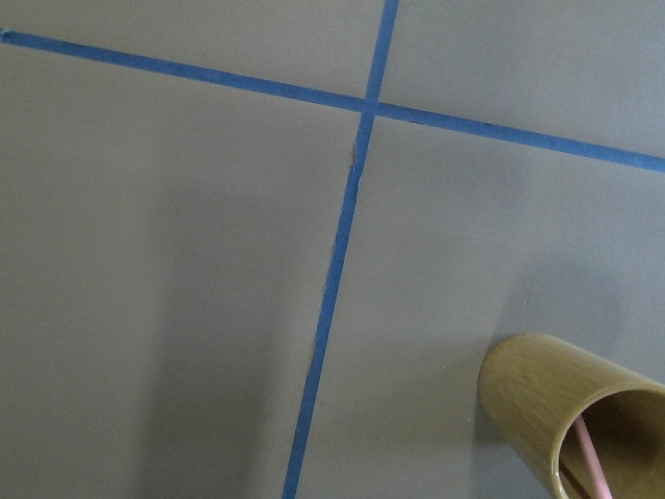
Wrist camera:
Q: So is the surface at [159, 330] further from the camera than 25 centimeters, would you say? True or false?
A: True
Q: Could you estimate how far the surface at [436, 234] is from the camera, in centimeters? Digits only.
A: 36.0
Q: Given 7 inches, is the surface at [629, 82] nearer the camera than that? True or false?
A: False
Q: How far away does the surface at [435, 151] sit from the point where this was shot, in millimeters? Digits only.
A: 359
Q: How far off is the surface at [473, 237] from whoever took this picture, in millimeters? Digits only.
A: 360
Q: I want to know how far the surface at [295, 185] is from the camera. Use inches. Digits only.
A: 14.2
